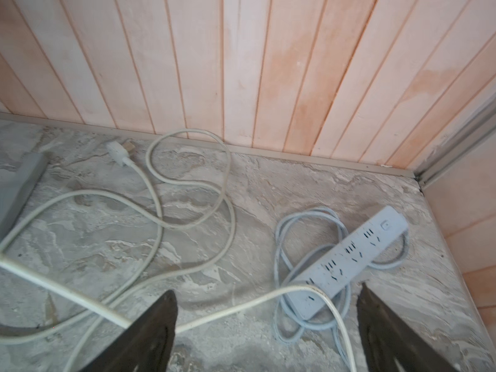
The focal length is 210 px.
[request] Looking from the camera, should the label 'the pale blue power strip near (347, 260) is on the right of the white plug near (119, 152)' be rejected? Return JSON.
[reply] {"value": "no"}
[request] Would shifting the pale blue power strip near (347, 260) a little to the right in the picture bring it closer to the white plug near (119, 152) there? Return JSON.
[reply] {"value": "no"}
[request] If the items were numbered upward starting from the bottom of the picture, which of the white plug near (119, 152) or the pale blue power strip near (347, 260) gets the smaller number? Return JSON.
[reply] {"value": "the pale blue power strip"}
